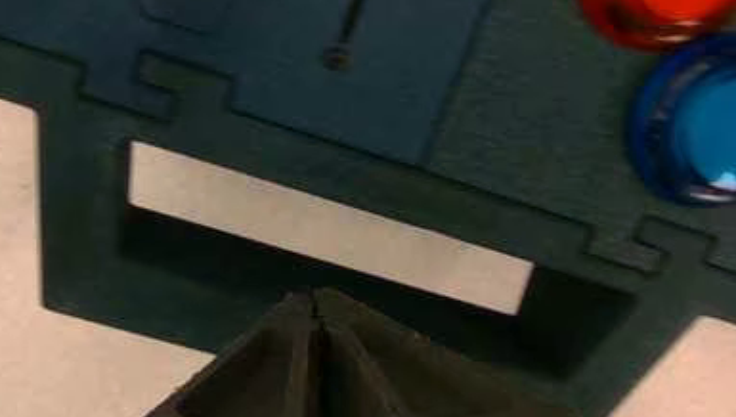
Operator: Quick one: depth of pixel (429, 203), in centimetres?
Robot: 16.0
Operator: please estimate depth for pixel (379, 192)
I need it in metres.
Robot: 0.157
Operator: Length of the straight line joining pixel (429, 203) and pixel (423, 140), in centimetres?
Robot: 1.3
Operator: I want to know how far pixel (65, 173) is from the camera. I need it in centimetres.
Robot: 14.5
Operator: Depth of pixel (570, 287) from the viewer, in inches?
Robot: 7.5
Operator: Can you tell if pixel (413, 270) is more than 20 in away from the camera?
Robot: No
